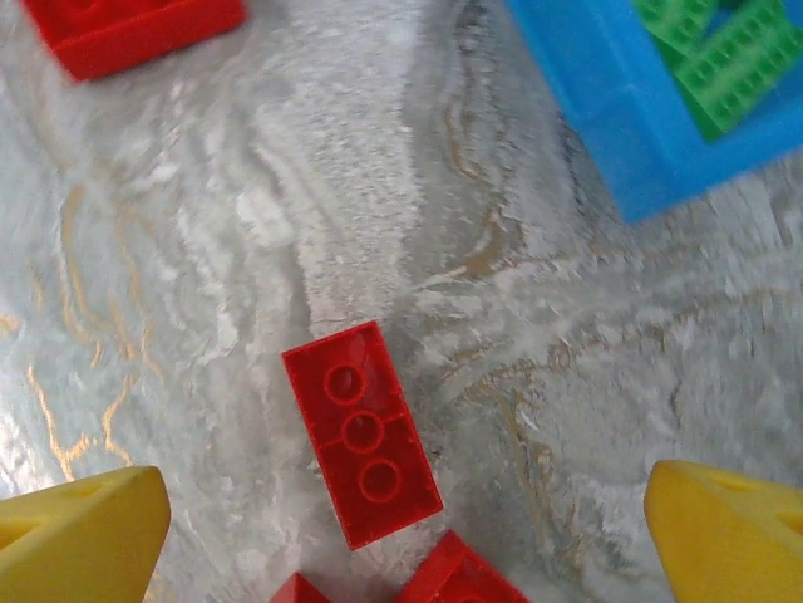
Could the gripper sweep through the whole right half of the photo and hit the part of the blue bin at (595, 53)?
Yes.
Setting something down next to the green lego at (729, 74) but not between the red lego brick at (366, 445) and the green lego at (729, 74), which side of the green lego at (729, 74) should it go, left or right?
Right.
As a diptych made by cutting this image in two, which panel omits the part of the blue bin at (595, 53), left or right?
Left.
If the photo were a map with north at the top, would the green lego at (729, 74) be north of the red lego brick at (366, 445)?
Yes.
